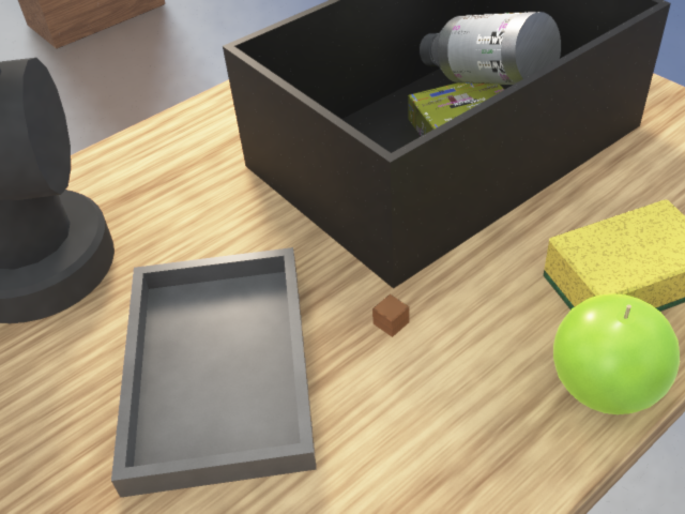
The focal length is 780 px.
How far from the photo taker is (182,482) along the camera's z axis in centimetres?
47.2

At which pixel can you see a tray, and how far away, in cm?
(213, 375), 53.3 cm

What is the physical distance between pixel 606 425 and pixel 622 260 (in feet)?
0.383

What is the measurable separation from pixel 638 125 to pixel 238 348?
41.8cm

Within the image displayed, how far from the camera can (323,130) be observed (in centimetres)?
54.8

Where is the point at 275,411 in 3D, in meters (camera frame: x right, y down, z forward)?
(-0.044, 0.101, 0.509)

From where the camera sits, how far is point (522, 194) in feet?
2.074

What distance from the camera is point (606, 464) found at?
1.541 feet

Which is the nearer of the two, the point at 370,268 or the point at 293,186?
the point at 370,268

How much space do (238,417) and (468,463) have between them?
0.493 feet

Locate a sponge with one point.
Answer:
(635, 258)

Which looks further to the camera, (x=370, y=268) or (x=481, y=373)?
(x=370, y=268)

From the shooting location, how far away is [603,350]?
453 millimetres

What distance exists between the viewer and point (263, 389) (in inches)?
20.55

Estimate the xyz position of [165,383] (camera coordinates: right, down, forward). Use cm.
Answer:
(-12.0, 8.6, 53.0)

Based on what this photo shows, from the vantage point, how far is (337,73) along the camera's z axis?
0.700 m

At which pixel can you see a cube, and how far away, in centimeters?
(391,315), 54.0 centimeters

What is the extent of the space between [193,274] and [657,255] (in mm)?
336

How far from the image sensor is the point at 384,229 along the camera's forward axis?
548mm

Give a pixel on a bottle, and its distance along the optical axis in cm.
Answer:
(492, 47), 64.2 cm
